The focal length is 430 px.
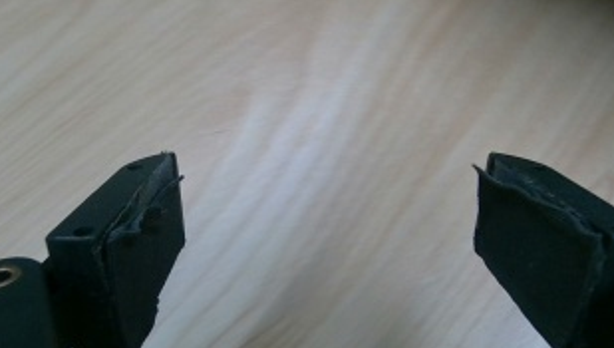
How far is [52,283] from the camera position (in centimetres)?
6.9

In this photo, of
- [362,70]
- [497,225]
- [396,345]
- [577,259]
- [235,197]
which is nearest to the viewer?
[577,259]

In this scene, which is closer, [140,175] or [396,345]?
[140,175]

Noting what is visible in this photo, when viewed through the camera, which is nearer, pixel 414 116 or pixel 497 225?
pixel 497 225

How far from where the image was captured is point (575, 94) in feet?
0.556

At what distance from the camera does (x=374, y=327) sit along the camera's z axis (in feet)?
0.414

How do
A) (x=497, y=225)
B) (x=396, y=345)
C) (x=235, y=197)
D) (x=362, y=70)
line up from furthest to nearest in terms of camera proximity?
(x=362, y=70) > (x=235, y=197) > (x=396, y=345) > (x=497, y=225)

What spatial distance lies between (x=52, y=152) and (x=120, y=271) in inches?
4.55

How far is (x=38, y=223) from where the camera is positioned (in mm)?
147

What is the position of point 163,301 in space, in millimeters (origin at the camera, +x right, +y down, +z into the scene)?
(-45, 40, 132)

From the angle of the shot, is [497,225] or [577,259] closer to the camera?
[577,259]

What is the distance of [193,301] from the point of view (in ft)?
0.432

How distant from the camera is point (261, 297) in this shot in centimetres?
13.2

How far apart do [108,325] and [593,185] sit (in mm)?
154

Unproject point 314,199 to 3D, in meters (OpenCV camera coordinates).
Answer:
(0.003, 0.009, 0.149)

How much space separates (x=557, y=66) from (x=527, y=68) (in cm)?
1.2

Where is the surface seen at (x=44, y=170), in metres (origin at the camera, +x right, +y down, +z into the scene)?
(-0.098, -0.001, 0.159)

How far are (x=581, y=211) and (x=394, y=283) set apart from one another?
6.7 cm

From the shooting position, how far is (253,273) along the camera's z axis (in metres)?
0.136

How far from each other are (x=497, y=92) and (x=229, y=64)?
109 mm

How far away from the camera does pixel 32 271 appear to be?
0.218ft

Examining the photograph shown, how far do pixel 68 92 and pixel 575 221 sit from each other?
0.184m

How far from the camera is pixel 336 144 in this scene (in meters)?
0.161
